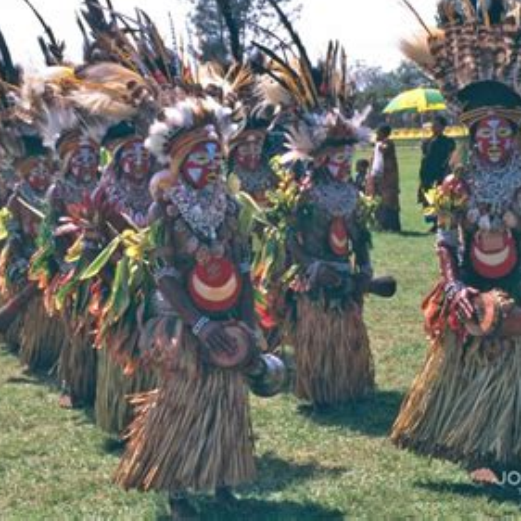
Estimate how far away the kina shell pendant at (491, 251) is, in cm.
558.6
